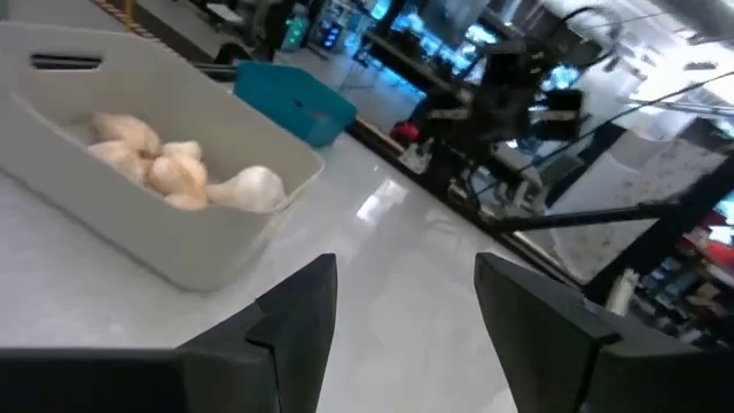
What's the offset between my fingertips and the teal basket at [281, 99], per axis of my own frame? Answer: Go 4.8 inches to the left, 1.1 inches up and 15.0 inches forward.
